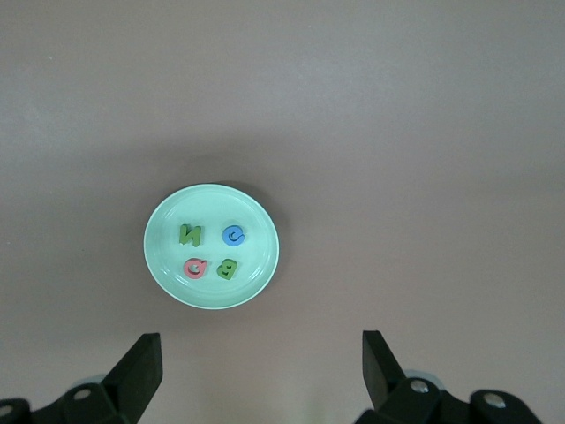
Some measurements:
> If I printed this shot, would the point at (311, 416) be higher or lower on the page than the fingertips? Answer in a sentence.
The point at (311, 416) is lower in the shot.
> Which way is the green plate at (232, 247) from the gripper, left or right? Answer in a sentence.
The green plate is positioned to the gripper's left.
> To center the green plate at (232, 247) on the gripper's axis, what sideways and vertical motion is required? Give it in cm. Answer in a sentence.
To center the green plate at (232, 247) on the tool axis, the gripper moves 6.6 cm left and 3.6 cm down.
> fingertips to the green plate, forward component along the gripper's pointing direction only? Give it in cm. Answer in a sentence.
Measured along the approach axis, the fingertips are short of the green plate by 36.4 cm.
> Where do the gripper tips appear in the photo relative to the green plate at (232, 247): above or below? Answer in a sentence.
The gripper tips appear below the green plate at (232, 247) in the photo.
